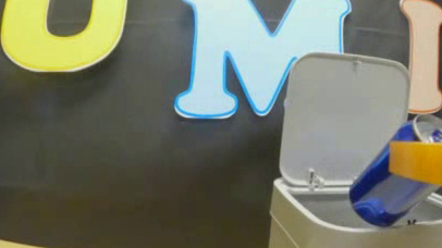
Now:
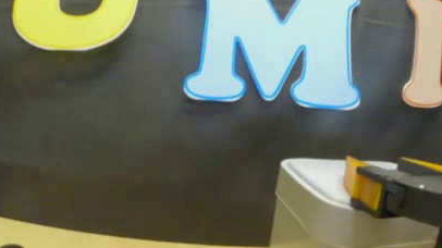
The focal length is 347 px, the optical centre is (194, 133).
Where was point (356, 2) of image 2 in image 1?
[347, 10]
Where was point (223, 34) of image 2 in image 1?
[213, 49]
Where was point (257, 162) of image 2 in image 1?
[251, 180]
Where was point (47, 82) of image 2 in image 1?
[38, 103]
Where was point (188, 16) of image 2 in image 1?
[177, 33]
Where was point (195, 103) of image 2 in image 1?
[187, 122]
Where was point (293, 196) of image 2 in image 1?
[286, 216]
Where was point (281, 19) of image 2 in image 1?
[271, 31]
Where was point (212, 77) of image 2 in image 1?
[204, 94]
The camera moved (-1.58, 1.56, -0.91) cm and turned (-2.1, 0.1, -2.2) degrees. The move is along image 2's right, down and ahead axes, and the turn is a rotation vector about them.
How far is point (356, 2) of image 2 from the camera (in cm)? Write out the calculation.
Same point in image 1: (347, 10)
Lens distortion: too large to triangulate
Estimated depth ≈ 69.4 cm
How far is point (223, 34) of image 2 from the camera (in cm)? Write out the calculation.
Same point in image 1: (213, 49)
Lens distortion: too large to triangulate
Estimated depth ≈ 71.4 cm
